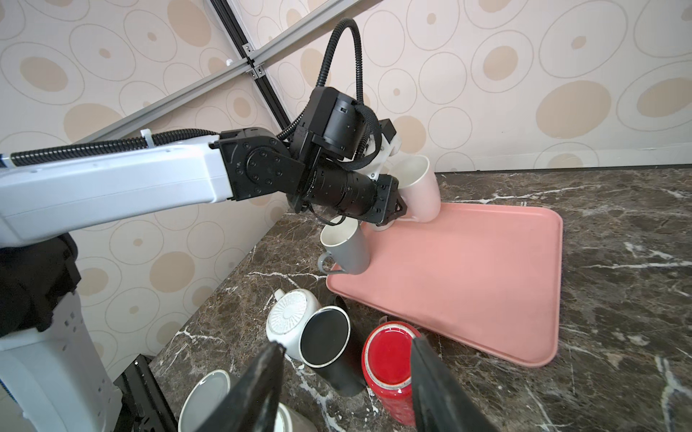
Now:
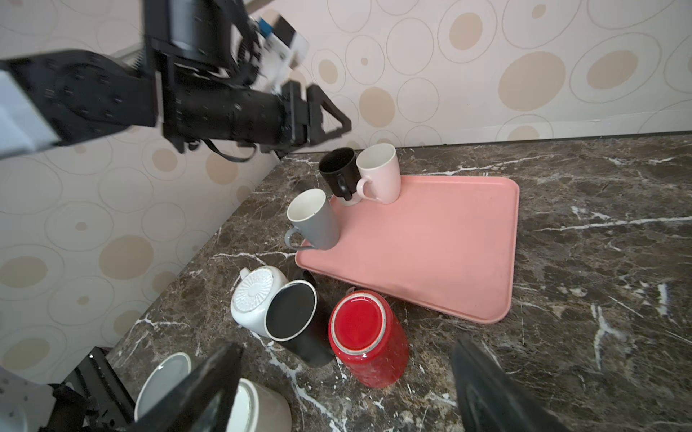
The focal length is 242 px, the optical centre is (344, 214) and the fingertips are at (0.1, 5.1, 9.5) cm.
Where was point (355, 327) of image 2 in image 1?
[389, 360]
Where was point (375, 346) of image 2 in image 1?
[409, 382]
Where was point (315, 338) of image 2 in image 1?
[347, 366]
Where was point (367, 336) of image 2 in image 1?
[402, 371]
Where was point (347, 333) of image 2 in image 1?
[381, 366]
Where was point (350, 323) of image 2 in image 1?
[384, 355]
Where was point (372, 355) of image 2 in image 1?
[406, 391]
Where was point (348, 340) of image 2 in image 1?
[382, 373]
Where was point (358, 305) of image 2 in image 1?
[392, 337]
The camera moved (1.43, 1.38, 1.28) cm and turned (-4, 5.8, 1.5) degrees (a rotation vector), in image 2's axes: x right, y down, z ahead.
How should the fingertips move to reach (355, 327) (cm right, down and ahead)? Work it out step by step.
In image 1: (389, 360)
Lens distortion: small
Corrected for the turn = (389, 360) rotated by (4, -5.8, -1.5) degrees = (366, 335)
Parallax in x = 366 - 355 = 11 px
Pixels from centre = 366 - 344 = 22 px
Depth = (focal length · move right - pixels from centre · move ahead) / parallax = (242 · 1.43 - 22 · 1.28) / 11 = (346.06 - 28.16) / 11 = 317.9 / 11 = 28.9 cm
Right of the camera ≈ 1.2 cm
Down from the camera ≈ 12.6 cm
From the fingertips = (right, down, depth) - fingertips = (1.2, 12.6, 28.9) - (0.1, 5.1, 9.5) = (1.1, 7.5, 19.4) cm
Is that point where the fingertips would close? no
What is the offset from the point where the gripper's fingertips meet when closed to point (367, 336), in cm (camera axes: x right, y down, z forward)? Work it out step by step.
In image 1: (402, 371)
Lens distortion: small
Corrected for the turn = (402, 371) rotated by (4, -5.8, -1.5) degrees = (378, 344)
Parallax in x = 378 - 367 = 11 px
Pixels from centre = 378 - 344 = 34 px
Depth = (focal length · move right - pixels from centre · move ahead) / parallax = (242 · 1.43 - 34 · 1.28) / 11 = (346.06 - 43.52) / 11 = 302.54 / 11 = 27.5 cm
Right of the camera ≈ 2.6 cm
Down from the camera ≈ 13.0 cm
From the fingertips = (right, down, depth) - fingertips = (2.6, 13.0, 27.5) - (0.1, 5.1, 9.5) = (2.5, 7.9, 18.0) cm
Is that point where the fingertips would close? no
